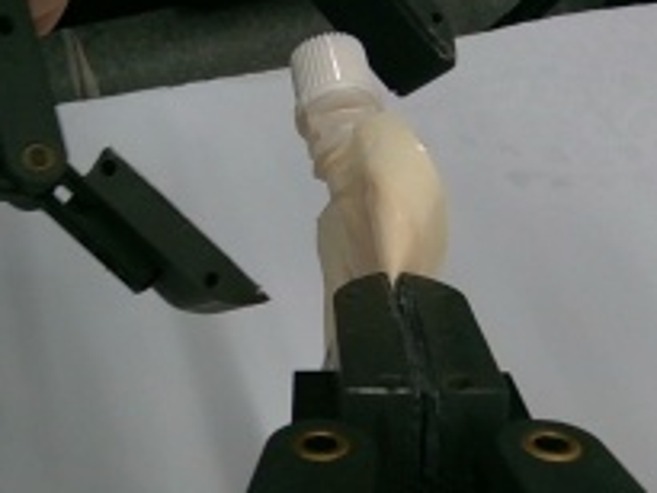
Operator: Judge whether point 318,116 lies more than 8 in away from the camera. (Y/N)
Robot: N
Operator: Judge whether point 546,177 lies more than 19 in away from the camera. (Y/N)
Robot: N
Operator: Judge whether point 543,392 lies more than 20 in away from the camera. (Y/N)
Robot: N
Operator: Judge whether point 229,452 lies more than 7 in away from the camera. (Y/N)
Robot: Y
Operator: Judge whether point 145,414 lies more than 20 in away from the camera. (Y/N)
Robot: N
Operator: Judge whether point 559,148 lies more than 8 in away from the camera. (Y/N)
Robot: Y
